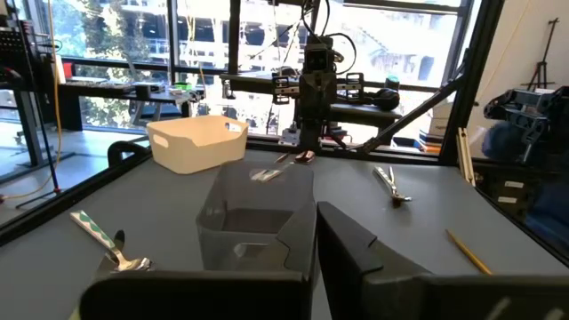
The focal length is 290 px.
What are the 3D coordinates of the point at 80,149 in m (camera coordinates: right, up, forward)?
(-2.068, 0.132, 2.854)

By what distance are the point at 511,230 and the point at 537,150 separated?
408 millimetres

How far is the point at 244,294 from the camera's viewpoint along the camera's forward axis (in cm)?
3.5

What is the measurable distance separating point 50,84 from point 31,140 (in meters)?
0.829

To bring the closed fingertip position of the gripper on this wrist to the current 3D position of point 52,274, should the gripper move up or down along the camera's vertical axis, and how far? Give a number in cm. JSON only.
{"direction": "down", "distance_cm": 9.8}

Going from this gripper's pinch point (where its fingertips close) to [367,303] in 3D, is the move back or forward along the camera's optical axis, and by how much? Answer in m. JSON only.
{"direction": "back", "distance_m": 0.053}

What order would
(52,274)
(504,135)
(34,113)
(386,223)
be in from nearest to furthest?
(52,274), (386,223), (504,135), (34,113)

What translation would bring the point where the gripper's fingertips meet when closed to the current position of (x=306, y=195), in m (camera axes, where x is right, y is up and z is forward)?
(0.020, -0.032, 0.349)

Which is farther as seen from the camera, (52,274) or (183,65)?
(183,65)

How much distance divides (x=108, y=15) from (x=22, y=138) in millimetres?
1512

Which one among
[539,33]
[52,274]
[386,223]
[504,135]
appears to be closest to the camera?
[52,274]

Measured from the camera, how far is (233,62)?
4.090 ft

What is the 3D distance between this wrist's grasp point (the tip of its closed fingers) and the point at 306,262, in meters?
0.048

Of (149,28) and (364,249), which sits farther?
(149,28)

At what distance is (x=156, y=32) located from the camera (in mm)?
2962

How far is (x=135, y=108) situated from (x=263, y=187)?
294.9cm

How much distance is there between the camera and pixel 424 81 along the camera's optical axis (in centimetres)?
319.3

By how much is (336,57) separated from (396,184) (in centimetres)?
29.1

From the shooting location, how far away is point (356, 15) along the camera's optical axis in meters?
3.025

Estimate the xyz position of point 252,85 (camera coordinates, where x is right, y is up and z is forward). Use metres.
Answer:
(-0.142, 0.320, 1.195)

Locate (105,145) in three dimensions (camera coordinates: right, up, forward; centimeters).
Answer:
(-193.8, 18.8, 304.6)

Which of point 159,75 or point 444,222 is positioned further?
point 159,75

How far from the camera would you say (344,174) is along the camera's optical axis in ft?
2.087

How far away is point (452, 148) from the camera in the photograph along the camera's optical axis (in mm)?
718

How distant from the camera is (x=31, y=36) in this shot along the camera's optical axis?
5.847 ft

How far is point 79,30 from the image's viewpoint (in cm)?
293.5

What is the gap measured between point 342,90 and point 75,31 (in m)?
3.517
